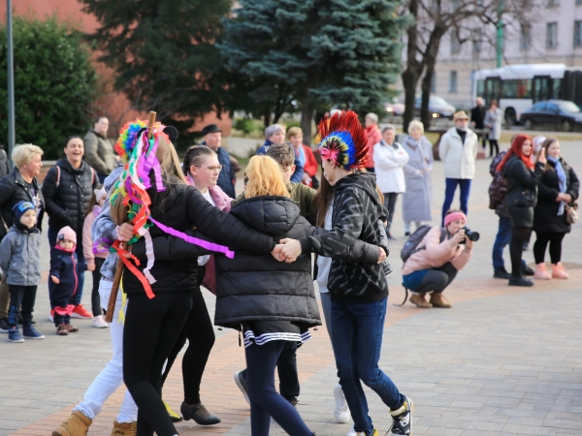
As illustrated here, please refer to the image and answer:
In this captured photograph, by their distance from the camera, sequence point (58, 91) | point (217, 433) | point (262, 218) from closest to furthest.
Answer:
point (262, 218)
point (217, 433)
point (58, 91)

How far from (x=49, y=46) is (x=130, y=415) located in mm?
16497

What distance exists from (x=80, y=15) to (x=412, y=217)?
15.8 meters

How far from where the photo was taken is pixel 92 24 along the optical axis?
2630cm

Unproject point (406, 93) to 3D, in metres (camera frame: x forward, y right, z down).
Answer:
(29.86, 4.17, -4.48)

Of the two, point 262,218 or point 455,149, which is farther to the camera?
point 455,149

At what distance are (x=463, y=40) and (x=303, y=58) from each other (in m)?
9.64

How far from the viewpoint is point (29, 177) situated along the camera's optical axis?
25.1 ft

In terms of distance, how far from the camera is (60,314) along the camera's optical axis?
758 cm

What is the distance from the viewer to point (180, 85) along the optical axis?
24114mm

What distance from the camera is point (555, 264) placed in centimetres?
1047

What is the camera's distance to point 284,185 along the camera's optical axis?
4394mm

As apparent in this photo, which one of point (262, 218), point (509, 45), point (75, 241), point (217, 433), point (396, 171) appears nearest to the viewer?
point (262, 218)

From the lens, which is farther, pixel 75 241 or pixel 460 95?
pixel 460 95

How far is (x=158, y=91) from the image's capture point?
2398 centimetres

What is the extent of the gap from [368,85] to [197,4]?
18.0 ft

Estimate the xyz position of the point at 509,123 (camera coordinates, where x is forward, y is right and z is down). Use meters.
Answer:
(47.65, 12.52, -5.42)

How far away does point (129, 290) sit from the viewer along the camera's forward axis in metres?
4.34

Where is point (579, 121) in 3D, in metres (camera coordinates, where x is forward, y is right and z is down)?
(40.67, 14.08, -4.71)

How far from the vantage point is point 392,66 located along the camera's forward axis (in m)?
23.2

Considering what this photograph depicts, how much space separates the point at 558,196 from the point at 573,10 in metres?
55.9

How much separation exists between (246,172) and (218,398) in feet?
6.69

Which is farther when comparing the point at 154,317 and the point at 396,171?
the point at 396,171
